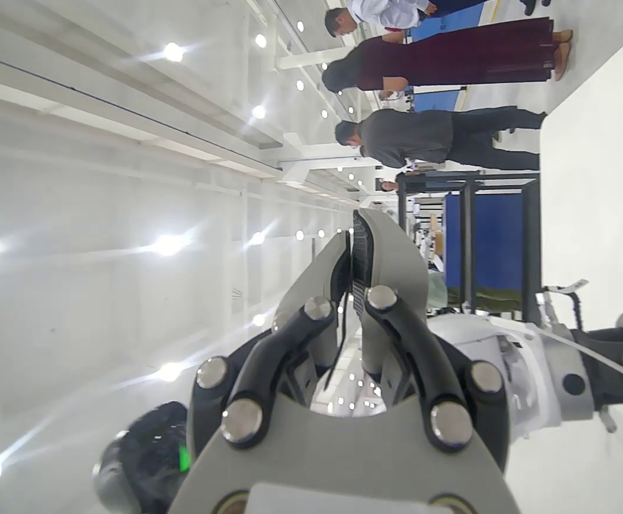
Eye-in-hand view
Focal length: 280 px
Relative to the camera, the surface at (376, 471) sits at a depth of 0.2 ft.
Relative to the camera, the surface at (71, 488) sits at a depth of 8.5 ft.
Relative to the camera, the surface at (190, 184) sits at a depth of 10.9 ft.
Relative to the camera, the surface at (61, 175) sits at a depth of 7.9 ft.
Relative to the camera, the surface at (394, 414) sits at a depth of 0.2 ft.
